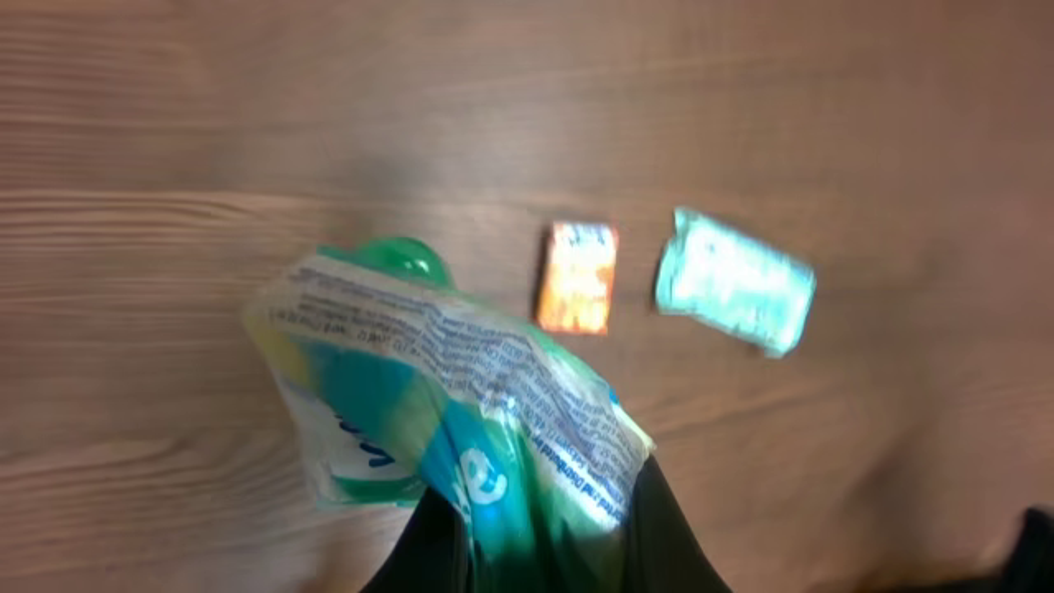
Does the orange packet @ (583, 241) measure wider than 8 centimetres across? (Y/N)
N
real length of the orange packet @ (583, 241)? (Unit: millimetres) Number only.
78
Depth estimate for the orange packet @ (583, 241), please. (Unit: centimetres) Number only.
37.8
